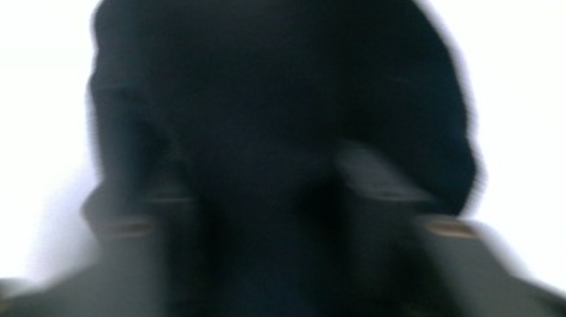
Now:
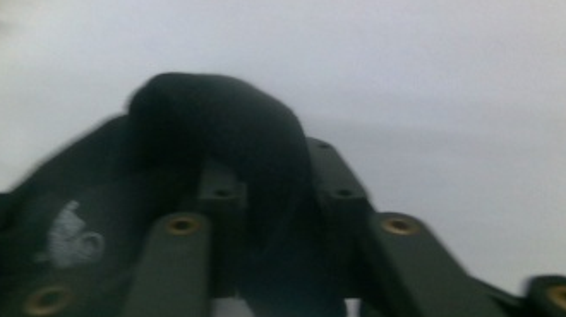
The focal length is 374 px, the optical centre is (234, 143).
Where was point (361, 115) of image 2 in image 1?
hidden
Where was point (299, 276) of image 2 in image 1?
[355, 86]
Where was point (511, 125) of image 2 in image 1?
[462, 71]
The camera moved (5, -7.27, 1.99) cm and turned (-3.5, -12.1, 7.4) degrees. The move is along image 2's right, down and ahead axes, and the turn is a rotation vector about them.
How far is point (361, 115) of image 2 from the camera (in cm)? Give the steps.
In image 1: hidden, so can't triangulate
Depth ≈ 20.4 cm
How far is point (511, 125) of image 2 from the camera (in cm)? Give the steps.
In image 1: (462, 71)
Lens distortion: small
Corrected for the turn = (462, 71) rotated by (3.5, 12.1, -7.4) degrees = (578, -8)
Disparity in y = -8 - 125 = -133 px
Pixels from centre = -8 - 143 = -151 px
Depth = (focal length · move down - pixels from centre · move ahead) / disparity = (374 · (-7.27) - (-151) · 1.99) / (-133) = (-2718.98 - (-300.49)) / (-133) = -2418.49 / (-133) = 18.2 cm
